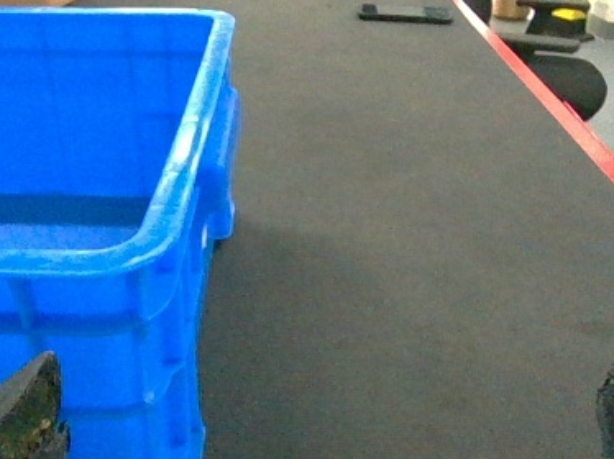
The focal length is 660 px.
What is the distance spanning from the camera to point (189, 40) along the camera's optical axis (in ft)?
1.599

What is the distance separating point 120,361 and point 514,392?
26.0cm

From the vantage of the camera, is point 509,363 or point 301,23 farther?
point 301,23

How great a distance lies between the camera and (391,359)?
0.428 metres

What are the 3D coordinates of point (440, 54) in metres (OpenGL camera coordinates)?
(0.209, 0.276, -1.039)

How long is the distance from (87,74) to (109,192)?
0.105 meters

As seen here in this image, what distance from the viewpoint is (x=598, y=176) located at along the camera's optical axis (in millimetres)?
678

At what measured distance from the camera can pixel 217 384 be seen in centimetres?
40.0

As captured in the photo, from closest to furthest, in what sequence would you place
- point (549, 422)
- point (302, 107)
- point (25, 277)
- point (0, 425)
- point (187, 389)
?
point (0, 425) < point (25, 277) < point (187, 389) < point (549, 422) < point (302, 107)

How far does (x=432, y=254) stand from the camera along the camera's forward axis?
539 millimetres

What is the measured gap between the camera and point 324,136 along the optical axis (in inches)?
29.39

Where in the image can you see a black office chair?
(539,40)

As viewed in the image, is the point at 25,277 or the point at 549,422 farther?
the point at 549,422

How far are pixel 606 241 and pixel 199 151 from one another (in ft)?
1.341

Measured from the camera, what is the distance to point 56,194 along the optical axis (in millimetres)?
553

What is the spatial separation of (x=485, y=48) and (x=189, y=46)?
712 mm

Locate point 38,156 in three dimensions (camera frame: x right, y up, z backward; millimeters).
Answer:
(-224, 61, -533)

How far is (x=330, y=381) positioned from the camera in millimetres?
409
